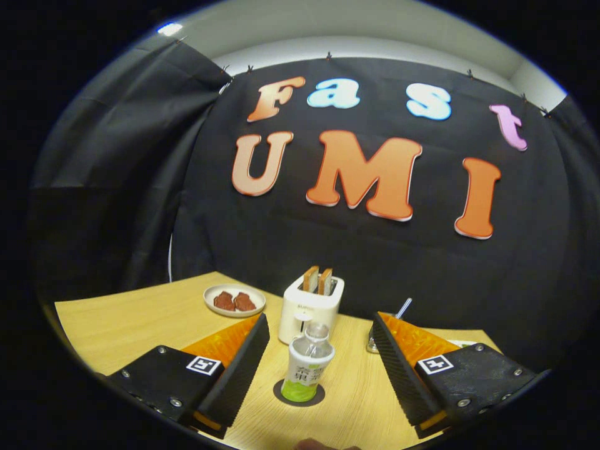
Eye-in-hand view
### what is distance of the thin stick-like handle near <404, 307> to the camera
In inches, please.
Around 16.2 inches.

### Quick one: the small white plate near <234, 300> nearer the lens than the white toaster near <310, 305>?
Nope.

### the depth at the surface at <182, 252> (inches)?
Somewhere near 36.2 inches.

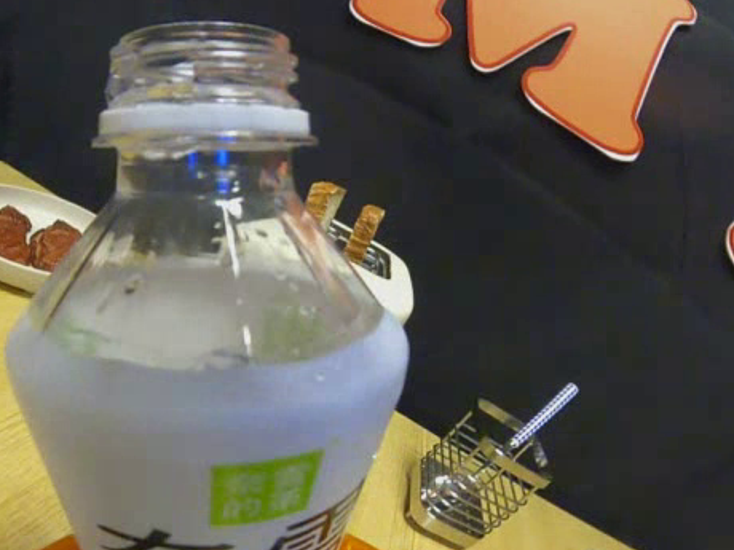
### what is distance of the uncapped bottle near <206, 421> to the camera
In inches, please.
Around 2.2 inches.

### the depth at the surface at <460, 254> (inches)?
Somewhere near 20.6 inches.

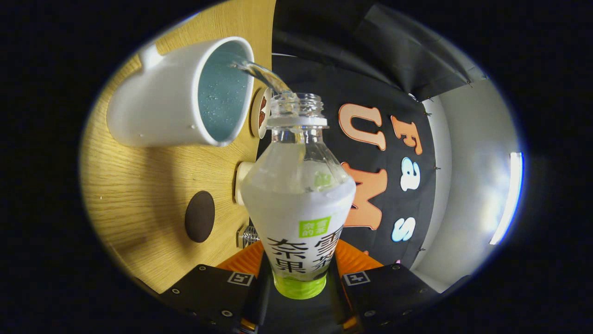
### what is distance of the surface at <236, 104> to the camera
In inches, please.
Around 3.7 inches.

### the depth at the surface at <237, 114> (inches)?
Somewhere near 3.8 inches.

